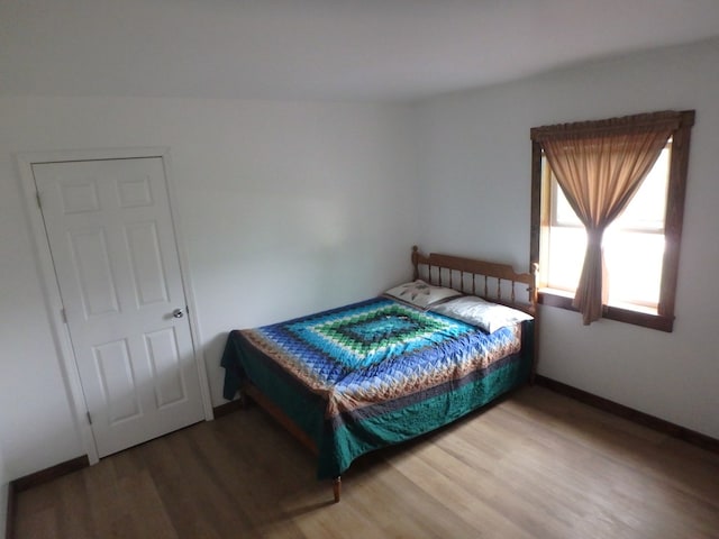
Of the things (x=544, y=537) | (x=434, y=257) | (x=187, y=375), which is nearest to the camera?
(x=544, y=537)

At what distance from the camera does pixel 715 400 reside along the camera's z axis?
2588 millimetres

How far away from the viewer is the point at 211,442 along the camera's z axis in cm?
308

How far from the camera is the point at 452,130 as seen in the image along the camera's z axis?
12.6 feet

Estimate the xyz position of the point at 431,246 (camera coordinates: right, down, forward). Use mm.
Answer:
(730, -232, 4328)

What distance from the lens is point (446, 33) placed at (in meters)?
1.95

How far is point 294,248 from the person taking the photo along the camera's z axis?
144 inches

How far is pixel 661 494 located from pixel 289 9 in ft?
9.73

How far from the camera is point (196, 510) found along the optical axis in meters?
2.45

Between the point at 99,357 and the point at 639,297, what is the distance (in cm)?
369

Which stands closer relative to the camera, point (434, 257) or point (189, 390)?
point (189, 390)

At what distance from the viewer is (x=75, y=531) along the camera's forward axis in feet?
7.76

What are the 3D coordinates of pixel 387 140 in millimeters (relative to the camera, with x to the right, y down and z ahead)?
(261, -1221, 4078)

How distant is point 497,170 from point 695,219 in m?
1.43

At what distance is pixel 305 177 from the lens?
3.63 metres

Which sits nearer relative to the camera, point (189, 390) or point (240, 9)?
point (240, 9)

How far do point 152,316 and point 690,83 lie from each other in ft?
12.0

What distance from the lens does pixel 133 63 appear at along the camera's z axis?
208cm

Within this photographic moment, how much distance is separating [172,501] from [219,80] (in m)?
2.51

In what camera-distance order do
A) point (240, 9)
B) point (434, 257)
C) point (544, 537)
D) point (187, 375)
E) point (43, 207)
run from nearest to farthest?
point (240, 9) < point (544, 537) < point (43, 207) < point (187, 375) < point (434, 257)

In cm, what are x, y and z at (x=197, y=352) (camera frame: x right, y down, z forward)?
(-124, 63, 328)

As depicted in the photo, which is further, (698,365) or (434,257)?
(434,257)

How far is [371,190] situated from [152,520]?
299 centimetres
